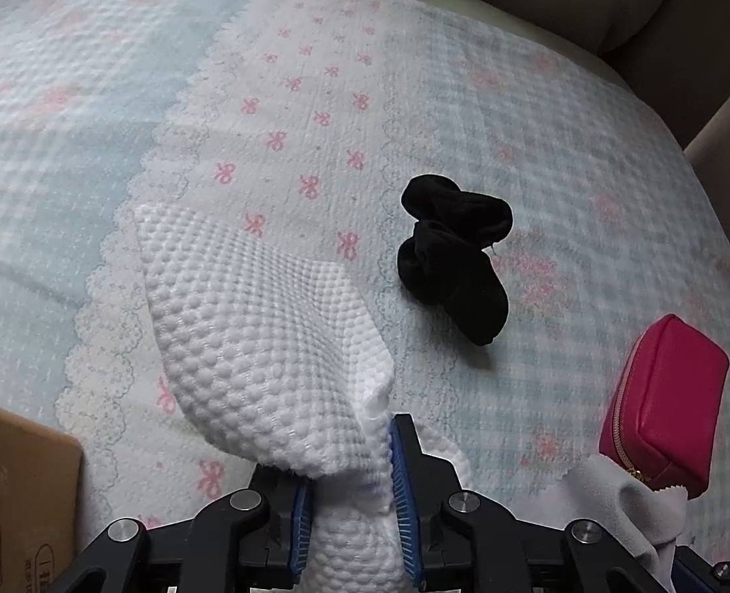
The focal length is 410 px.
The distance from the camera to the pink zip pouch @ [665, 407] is 154 millimetres.
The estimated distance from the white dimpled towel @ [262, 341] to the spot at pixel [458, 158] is 208 millimetres.
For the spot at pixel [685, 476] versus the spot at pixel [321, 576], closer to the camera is the spot at pixel [321, 576].
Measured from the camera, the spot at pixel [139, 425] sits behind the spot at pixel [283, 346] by 50 millimetres.
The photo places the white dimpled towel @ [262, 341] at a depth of 92 millimetres.
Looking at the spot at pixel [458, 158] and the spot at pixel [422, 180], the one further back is the spot at pixel [458, 158].
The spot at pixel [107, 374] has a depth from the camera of 151 millimetres.
